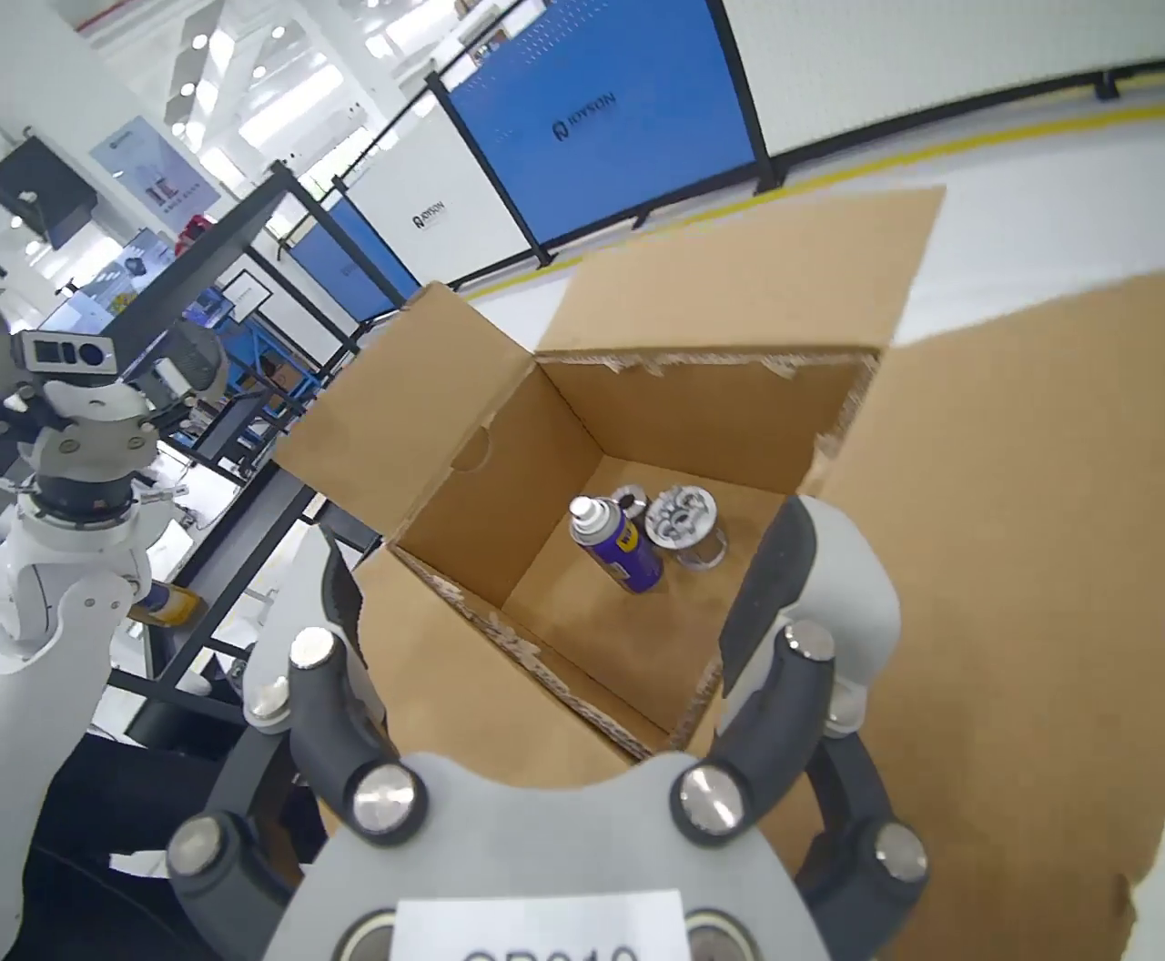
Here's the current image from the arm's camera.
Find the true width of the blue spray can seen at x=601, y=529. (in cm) approx. 4.0cm
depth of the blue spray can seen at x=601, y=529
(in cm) approx. 33.5cm
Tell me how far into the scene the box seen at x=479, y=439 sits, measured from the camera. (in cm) approx. 42.3cm
